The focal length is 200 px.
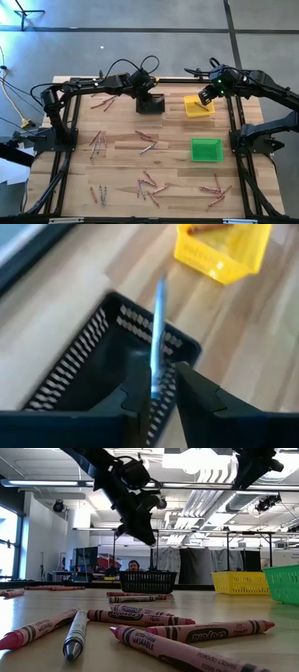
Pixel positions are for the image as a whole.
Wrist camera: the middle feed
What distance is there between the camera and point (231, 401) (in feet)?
0.212

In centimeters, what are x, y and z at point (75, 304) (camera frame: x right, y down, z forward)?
(-9.1, -3.9, 24.5)

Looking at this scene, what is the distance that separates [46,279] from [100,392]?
15.3 centimetres

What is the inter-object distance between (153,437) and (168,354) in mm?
93

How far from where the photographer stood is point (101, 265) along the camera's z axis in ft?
0.877

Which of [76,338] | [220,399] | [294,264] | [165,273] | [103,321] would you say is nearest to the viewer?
[220,399]

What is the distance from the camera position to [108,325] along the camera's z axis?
0.237 meters

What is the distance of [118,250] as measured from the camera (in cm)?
28.0

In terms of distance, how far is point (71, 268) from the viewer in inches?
10.13

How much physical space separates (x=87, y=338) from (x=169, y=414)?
10.7cm

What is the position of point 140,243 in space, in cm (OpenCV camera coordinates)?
(-1.2, -13.3, 29.1)

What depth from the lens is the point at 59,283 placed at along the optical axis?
0.248 m

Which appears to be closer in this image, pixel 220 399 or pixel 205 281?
pixel 220 399

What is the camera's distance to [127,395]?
68 millimetres

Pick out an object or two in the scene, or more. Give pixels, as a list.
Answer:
- grey crayon [158, 330]

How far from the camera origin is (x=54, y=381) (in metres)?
0.181

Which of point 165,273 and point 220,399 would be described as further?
point 165,273

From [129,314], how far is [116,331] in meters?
0.037
